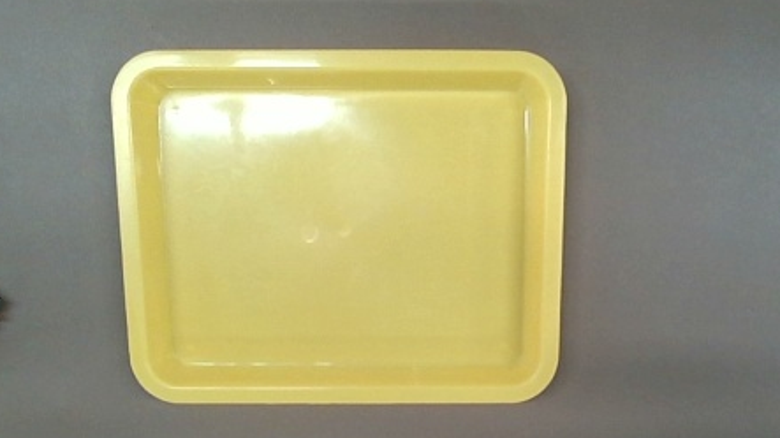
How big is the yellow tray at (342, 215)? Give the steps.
Real size ≈ 33.0 cm
Opposite edges: (122, 226), (560, 226)
Apparent size = 560 − 122 = 438 px
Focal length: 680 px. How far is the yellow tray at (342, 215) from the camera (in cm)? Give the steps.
Depth = focal length × real size ÷ apparent size = 680 × 33.0 ÷ 438 = 51.2 cm
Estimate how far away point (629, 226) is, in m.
0.537
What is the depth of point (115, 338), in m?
0.552
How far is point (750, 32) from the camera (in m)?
0.514
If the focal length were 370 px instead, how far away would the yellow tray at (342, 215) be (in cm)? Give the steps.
Depth = focal length × real size ÷ apparent size = 370 × 33.0 ÷ 438 = 27.9 cm
